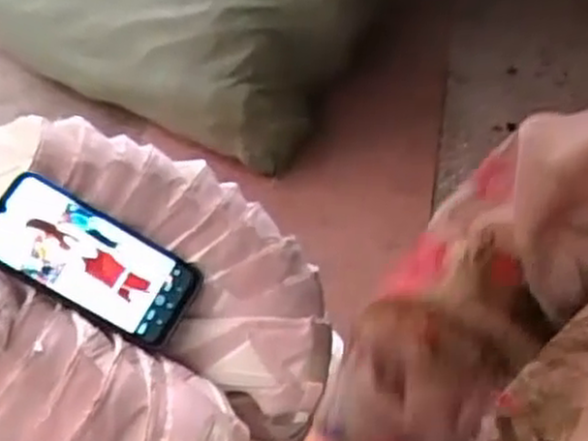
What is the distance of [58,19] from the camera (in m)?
1.23

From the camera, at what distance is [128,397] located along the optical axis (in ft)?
1.83

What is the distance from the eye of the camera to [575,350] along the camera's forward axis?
276mm

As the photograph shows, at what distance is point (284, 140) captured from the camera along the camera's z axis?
49.08 inches

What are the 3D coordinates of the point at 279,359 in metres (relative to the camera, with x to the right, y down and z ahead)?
(-0.012, 0.119, 0.649)

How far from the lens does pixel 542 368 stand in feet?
0.94

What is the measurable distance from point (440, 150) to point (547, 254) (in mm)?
1119

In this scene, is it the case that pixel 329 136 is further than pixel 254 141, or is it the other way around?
pixel 329 136

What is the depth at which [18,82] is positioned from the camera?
146.8cm

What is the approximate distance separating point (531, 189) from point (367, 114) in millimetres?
1130

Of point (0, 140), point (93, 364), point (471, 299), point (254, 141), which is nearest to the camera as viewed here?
point (471, 299)

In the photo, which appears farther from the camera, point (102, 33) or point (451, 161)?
point (451, 161)

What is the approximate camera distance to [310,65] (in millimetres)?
1271

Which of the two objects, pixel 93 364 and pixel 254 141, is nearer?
pixel 93 364

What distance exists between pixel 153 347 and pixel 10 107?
0.91 meters

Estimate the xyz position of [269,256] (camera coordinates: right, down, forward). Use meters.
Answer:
(-0.021, 0.032, 0.669)

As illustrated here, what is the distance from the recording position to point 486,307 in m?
0.32

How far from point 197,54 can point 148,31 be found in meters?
0.08

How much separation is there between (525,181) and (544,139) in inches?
0.93

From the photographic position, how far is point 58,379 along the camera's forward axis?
21.50 inches

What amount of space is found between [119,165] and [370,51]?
2.705 ft

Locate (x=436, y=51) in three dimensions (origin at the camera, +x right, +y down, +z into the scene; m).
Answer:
(0.291, -0.345, 1.533)

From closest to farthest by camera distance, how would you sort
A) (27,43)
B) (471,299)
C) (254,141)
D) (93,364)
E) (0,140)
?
1. (471,299)
2. (93,364)
3. (0,140)
4. (254,141)
5. (27,43)
